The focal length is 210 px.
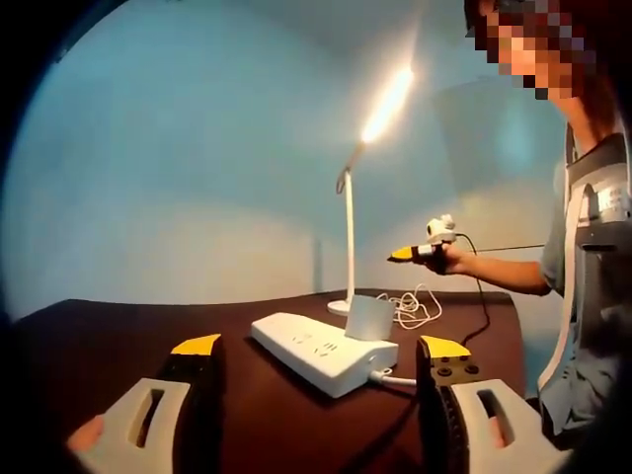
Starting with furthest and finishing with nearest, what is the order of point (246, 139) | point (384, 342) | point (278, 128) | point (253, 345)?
point (278, 128) → point (246, 139) → point (253, 345) → point (384, 342)

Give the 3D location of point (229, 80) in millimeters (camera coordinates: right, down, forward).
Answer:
(-373, -659, 610)

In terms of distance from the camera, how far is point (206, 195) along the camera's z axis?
0.567 metres

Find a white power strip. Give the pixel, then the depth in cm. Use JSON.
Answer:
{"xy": [316, 351], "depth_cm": 20.6}

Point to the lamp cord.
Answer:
[415, 308]

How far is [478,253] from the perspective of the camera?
1.966 feet

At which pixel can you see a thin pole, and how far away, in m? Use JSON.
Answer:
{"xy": [351, 237], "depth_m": 0.573}

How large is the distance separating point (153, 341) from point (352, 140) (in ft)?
3.999

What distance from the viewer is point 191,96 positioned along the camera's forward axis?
51.1 cm

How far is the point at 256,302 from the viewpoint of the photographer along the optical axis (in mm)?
625

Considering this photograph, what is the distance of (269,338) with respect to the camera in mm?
262

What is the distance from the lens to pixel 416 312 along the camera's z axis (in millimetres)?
436

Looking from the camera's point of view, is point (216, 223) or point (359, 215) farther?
point (359, 215)

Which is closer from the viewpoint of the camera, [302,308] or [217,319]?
[217,319]

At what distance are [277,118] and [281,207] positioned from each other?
39.4cm

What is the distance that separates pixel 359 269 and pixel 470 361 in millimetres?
1015

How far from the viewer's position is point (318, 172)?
0.890 m

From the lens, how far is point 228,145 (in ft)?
2.027

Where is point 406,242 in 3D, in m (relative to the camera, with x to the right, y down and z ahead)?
(0.373, 0.006, 0.858)
